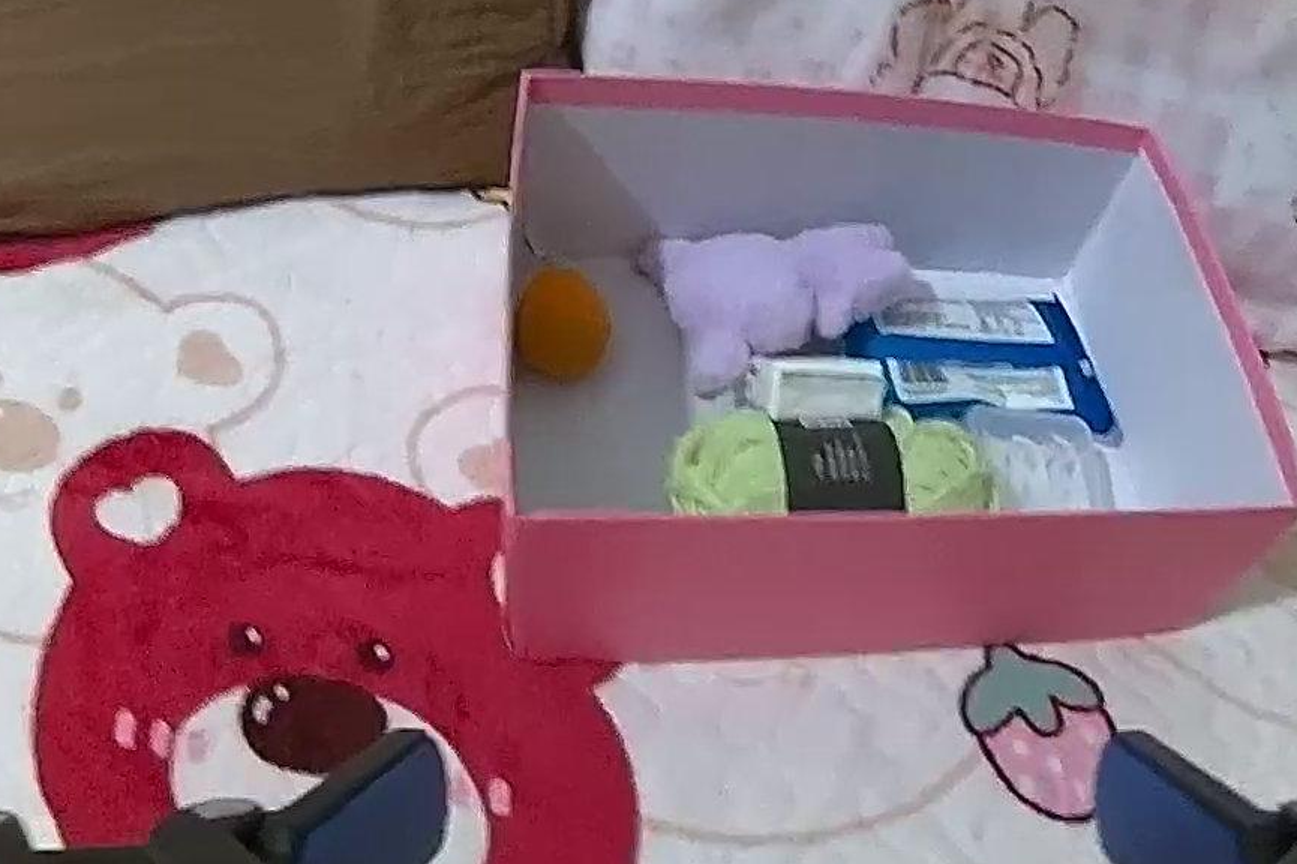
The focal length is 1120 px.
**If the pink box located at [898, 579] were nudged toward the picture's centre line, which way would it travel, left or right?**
Left.

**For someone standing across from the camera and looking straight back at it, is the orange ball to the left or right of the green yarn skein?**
Right.

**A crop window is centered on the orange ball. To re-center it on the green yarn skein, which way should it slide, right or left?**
Right.

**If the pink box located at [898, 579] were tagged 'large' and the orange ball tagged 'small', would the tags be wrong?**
No.

